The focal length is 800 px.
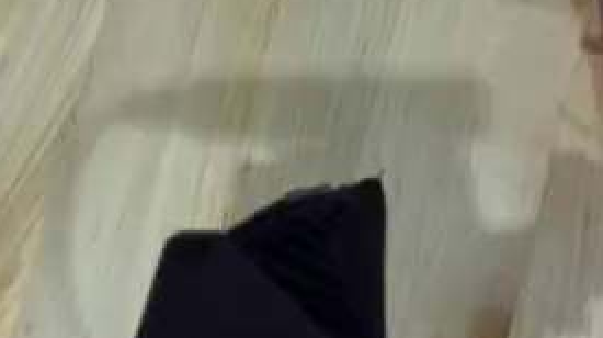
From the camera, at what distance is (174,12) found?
39.3cm

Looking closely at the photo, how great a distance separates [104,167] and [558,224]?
0.723 ft

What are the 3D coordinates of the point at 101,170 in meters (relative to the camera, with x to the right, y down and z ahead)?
(-0.094, 0.000, 0.394)

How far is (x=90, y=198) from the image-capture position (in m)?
0.394

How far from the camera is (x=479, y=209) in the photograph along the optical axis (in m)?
0.381

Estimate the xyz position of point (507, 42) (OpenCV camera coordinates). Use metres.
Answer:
(0.101, -0.062, 0.382)

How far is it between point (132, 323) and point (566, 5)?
260 mm

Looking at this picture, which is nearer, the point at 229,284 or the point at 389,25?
the point at 229,284

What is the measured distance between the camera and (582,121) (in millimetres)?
379

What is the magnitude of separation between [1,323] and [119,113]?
113 millimetres

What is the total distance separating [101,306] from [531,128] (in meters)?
0.223

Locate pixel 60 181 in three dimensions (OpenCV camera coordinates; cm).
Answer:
(-11.4, 0.5, 39.6)

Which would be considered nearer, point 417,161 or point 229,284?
point 229,284

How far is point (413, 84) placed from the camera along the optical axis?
38.5 centimetres

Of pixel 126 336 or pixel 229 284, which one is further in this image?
pixel 126 336

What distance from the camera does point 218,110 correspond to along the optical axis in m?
0.391

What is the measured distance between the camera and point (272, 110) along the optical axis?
15.32 inches

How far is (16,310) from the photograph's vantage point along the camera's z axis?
0.396m

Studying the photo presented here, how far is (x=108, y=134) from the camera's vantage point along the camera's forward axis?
394 millimetres

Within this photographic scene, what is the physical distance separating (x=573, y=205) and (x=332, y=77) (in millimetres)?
133

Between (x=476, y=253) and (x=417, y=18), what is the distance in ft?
0.387
